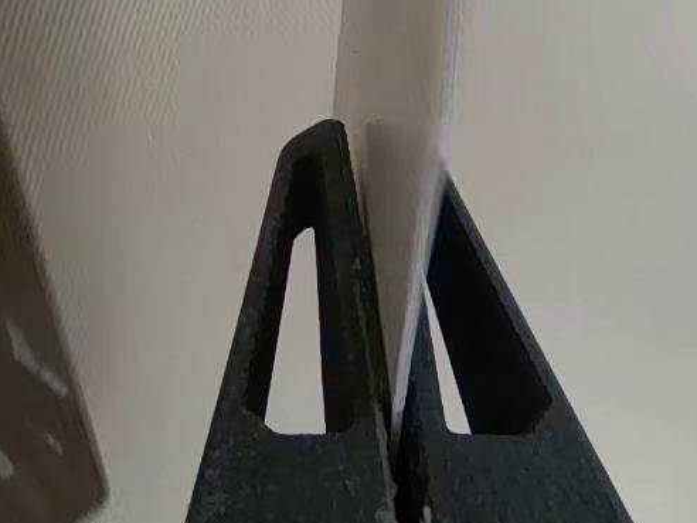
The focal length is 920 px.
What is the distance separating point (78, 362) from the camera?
21.3 centimetres

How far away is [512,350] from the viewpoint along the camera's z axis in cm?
9.6

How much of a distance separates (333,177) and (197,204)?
0.344 ft

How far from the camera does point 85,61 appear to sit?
17.7 centimetres

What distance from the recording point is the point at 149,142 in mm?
199

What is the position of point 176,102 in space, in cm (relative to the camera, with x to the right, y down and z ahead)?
(-3.8, -3.5, 19.9)

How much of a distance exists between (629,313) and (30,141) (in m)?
0.380

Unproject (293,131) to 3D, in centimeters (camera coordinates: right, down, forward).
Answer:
(-1.4, -3.3, 23.2)

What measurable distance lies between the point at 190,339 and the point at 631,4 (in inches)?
8.15

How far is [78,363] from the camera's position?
8.42 inches

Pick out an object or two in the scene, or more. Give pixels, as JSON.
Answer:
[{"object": "card", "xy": [411, 82]}]

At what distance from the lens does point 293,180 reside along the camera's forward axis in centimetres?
12.5

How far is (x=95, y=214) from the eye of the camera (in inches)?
7.74

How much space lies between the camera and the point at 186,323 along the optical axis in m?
0.235

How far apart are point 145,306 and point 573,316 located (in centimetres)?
26.0
